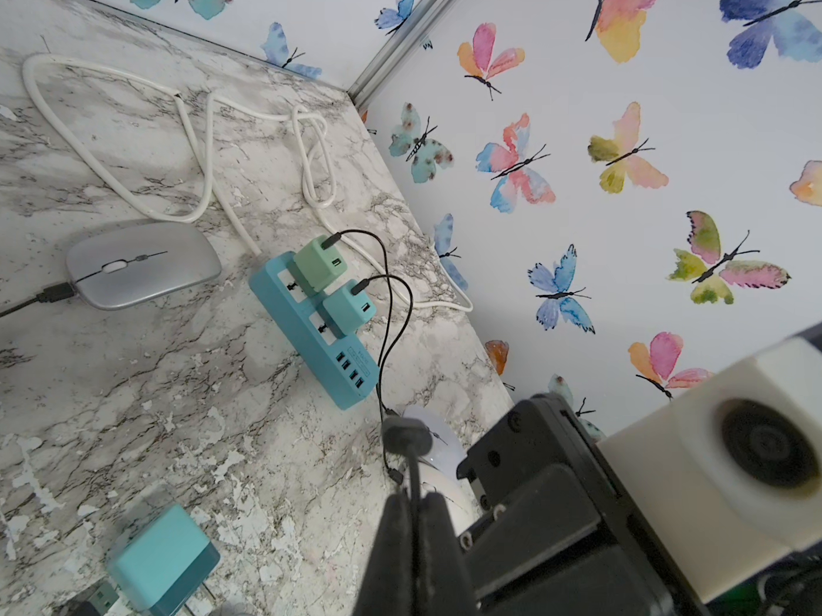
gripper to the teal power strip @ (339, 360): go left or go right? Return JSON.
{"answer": "left"}
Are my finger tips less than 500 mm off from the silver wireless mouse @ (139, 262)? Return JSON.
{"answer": true}
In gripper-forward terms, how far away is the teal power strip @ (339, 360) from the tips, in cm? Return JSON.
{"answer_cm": 26.1}
